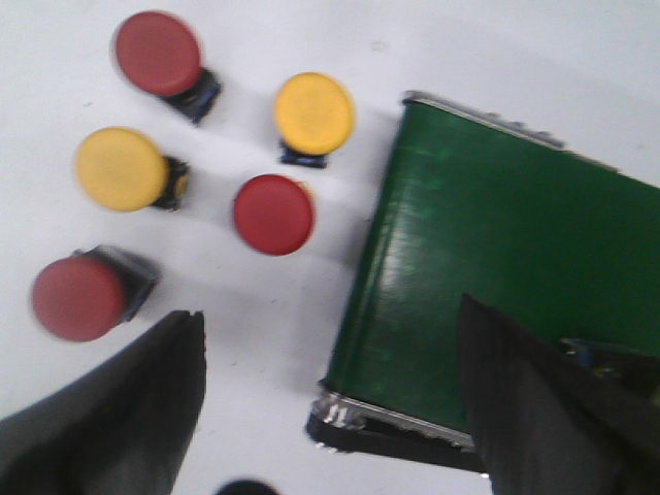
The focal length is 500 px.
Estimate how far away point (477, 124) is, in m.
0.247
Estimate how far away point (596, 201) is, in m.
0.256
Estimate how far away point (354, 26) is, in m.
0.309
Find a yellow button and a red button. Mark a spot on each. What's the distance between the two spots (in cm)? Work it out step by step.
Yellow button: at (315, 116), depth ≈ 23.3 cm
Red button: at (157, 48), depth ≈ 22.4 cm
Gap in the image plane ≈ 7.4 cm
Depth gap = 23.3 - 22.4 = 0.9 cm
Distance = sqrt(gap in the image plane^2 + depth gap^2) = sqrt(7.4^2 + 0.9^2) = 7.5 cm
